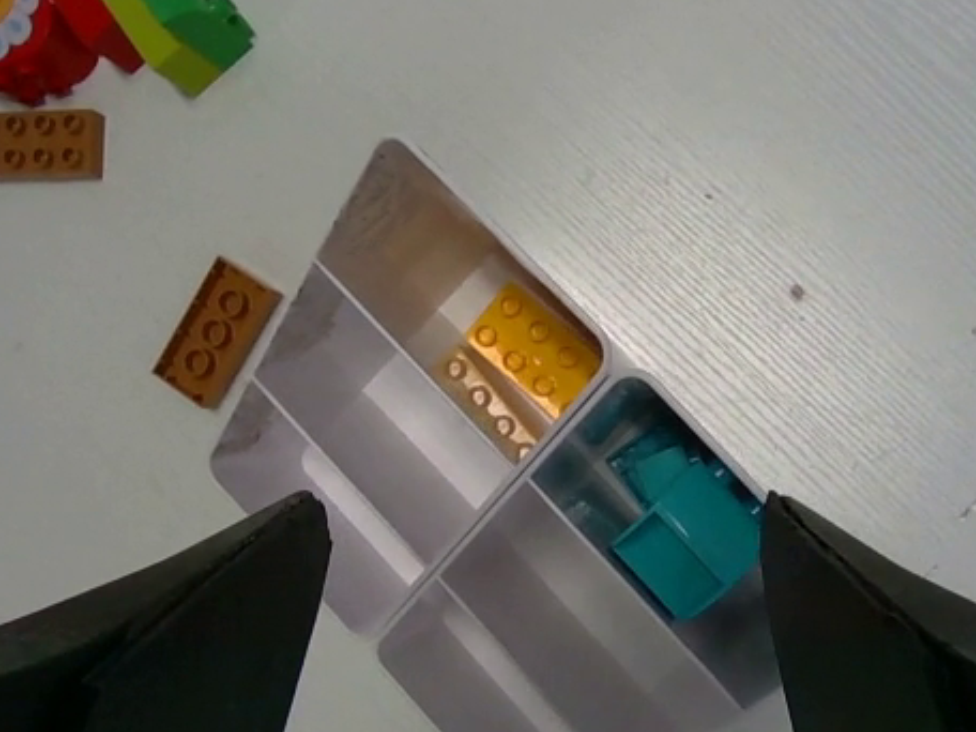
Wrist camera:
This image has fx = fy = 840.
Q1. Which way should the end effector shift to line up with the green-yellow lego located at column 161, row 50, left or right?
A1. Left

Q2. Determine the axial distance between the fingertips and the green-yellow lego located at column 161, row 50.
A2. 27.7 centimeters

